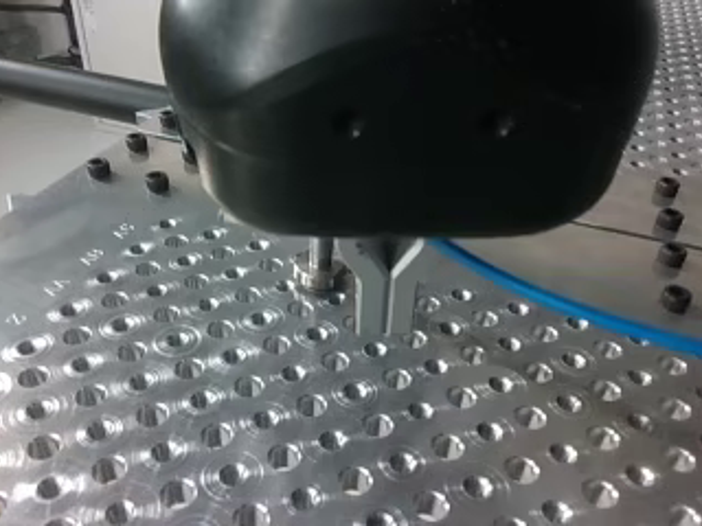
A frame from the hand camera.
Prompt: Report the depth value at point (251, 327).
Response: 22.0 centimeters

Prompt: Guess how far point (64, 233) is from the lens.
Response: 26.0 centimeters

Prompt: From where the camera stands, is point (667, 165) or point (599, 325) closer?
Response: point (599, 325)

Prompt: Which is nearer to us in this shot, point (106, 299) or point (393, 430)?
Response: point (393, 430)

Prompt: Distance between point (106, 299) and point (393, 430) please
Response: 11.0 centimeters

Prompt: Estimate depth: point (385, 345).
Response: 21.6 centimeters

